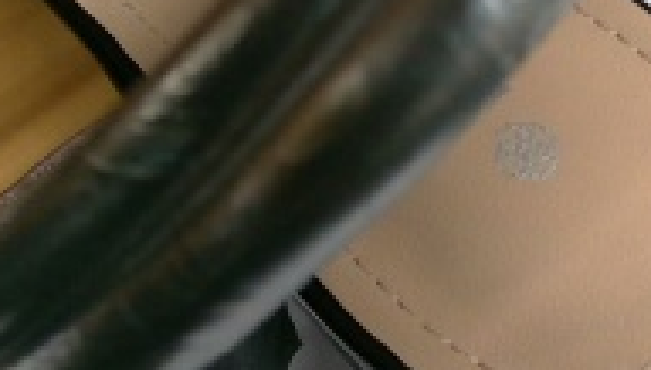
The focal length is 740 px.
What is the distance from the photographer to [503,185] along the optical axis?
0.08 m

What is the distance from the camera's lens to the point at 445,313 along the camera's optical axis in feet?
0.24

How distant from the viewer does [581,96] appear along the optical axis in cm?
7.9

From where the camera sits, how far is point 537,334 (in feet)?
0.23

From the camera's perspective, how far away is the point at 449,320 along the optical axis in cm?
7.3

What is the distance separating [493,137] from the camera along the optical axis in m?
0.08

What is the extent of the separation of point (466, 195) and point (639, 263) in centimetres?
1.9

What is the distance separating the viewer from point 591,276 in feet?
0.24

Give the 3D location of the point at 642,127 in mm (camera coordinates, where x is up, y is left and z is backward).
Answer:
(6, -35, -77)

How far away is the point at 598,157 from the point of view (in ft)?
0.25

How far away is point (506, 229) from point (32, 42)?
0.12 metres

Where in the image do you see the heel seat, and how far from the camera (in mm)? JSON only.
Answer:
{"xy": [567, 242], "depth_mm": 74}

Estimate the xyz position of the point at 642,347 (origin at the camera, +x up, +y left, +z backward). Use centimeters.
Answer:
(-1.6, -3.1, -6.9)
